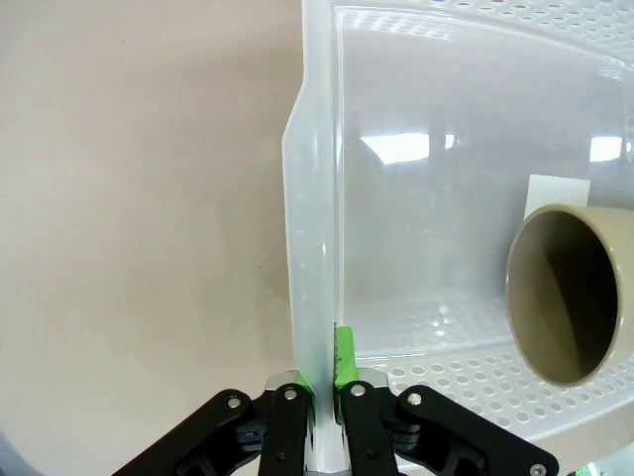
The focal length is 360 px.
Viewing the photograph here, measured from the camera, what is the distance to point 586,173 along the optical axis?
0.17 meters

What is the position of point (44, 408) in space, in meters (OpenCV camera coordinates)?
(-0.265, 0.160, 0.251)

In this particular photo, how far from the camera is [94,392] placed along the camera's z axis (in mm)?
234

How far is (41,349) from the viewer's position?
0.728 feet

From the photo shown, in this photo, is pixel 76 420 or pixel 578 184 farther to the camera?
pixel 76 420

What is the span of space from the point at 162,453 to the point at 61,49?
20.7 cm

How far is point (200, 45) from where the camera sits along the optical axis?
0.15 metres

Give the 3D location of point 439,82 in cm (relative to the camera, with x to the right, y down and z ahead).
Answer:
(5.9, -7.7, 15.5)

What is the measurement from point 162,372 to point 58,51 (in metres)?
0.22

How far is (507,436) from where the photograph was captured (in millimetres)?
69

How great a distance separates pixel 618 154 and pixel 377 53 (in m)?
0.17

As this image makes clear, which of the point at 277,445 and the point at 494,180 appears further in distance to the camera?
the point at 494,180

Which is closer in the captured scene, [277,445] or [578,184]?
[277,445]

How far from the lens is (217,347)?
8.33 inches

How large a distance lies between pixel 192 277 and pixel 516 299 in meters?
0.19

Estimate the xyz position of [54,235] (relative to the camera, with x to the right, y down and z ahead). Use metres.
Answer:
(-0.166, -0.005, 0.186)

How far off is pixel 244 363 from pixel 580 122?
0.828 feet

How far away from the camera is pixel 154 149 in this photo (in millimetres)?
169

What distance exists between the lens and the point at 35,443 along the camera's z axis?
0.920ft

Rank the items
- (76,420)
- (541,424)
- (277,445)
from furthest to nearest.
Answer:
1. (76,420)
2. (541,424)
3. (277,445)

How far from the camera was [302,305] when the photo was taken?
104 mm

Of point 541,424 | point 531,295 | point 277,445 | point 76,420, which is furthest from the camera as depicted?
point 76,420

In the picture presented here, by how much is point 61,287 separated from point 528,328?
295mm
